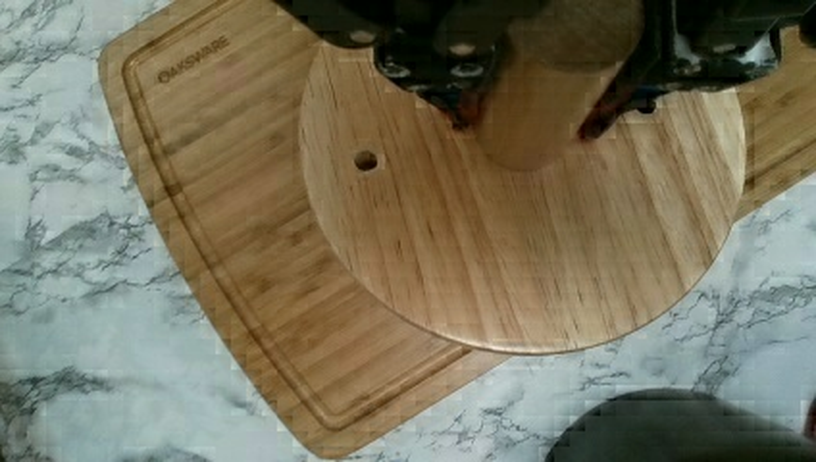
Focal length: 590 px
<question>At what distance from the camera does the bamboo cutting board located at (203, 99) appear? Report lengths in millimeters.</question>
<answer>The range from the camera to the bamboo cutting board located at (203, 99) is 368 mm.</answer>
